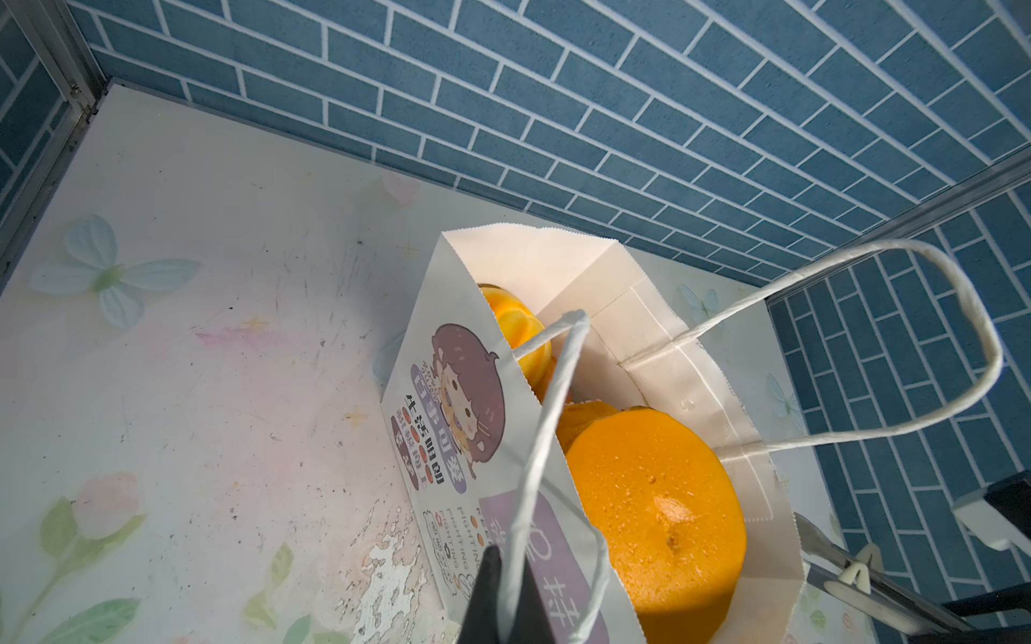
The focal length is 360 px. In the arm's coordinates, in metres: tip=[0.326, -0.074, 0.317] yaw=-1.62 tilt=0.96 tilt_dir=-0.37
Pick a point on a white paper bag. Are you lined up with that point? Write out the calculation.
White paper bag: pixel (446, 390)
Going straight down, the gripper lands at: (366, 536)
Error right in the image: about 0.006 m
Error up in the image: about 0.068 m
Image right, in the arm's axes = (cos(yaw), sin(yaw)) = (cos(-1.62), sin(-1.62)) = (-0.049, -0.999)
Image up, in the arm's axes = (-sin(yaw), cos(yaw)) = (0.999, -0.049)
Move = error right * image right + error up * image up = 0.006 * (-0.049, -0.999) + 0.068 * (0.999, -0.049) = (0.068, -0.009) m
New position = tip + move = (0.326, -0.074) + (0.068, -0.009) = (0.394, -0.083) m
Distance to move = sqrt(0.068^2 + (-0.009)^2) = 0.069 m
Lined up (within 0.02 m)? 0.069 >= 0.02, so no
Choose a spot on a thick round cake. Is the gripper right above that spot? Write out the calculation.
Thick round cake: pixel (653, 502)
Going straight down, the gripper lands at: (366, 536)
Error right in the image: about 0.093 m
Error up in the image: about 0.016 m
Image right, in the arm's axes = (cos(yaw), sin(yaw)) = (cos(-1.62), sin(-1.62)) = (-0.049, -0.999)
Image up, in the arm's axes = (-sin(yaw), cos(yaw)) = (0.999, -0.049)
Move = error right * image right + error up * image up = 0.093 * (-0.049, -0.999) + 0.016 * (0.999, -0.049) = (0.011, -0.094) m
New position = tip + move = (0.326, -0.074) + (0.011, -0.094) = (0.337, -0.168) m
Distance to move = sqrt(0.011^2 + (-0.094)^2) = 0.095 m
Lined up (within 0.02 m)? 0.095 >= 0.02, so no
